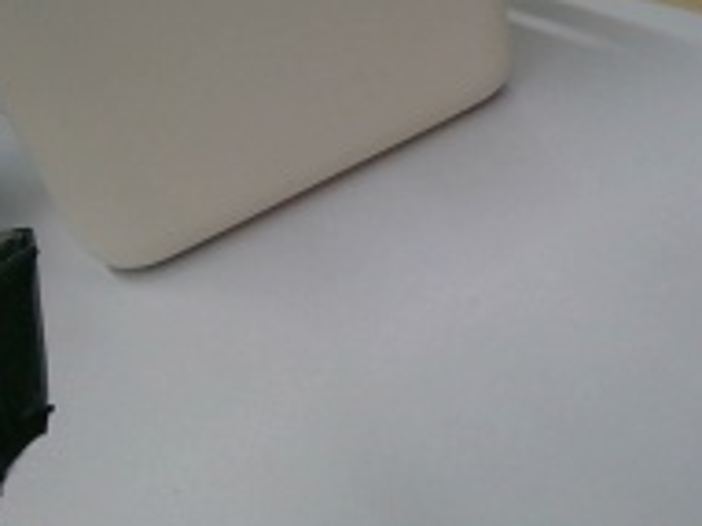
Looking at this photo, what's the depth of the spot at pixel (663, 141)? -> 35.9 centimetres
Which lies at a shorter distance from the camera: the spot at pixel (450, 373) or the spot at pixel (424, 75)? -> the spot at pixel (450, 373)
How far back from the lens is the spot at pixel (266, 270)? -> 35.6 centimetres
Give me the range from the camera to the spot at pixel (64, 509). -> 27.7 centimetres
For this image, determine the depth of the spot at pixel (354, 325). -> 31.5 centimetres
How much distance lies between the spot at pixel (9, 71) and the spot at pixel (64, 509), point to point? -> 16.1 centimetres
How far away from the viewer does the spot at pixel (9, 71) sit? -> 29.9 centimetres
